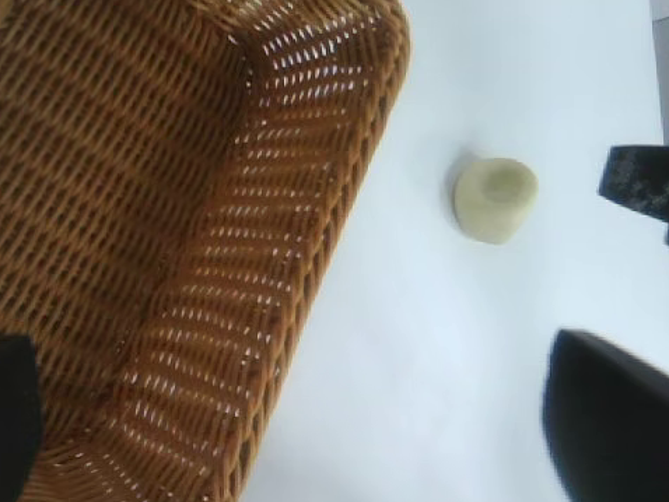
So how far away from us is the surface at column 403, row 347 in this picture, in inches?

18.4 inches

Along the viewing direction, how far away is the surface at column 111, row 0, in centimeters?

32.9 centimeters

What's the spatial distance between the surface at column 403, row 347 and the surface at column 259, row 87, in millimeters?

193 millimeters

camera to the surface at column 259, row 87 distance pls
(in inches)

14.8 inches

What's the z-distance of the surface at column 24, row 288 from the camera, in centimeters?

30.4 centimeters

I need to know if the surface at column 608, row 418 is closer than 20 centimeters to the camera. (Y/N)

Y

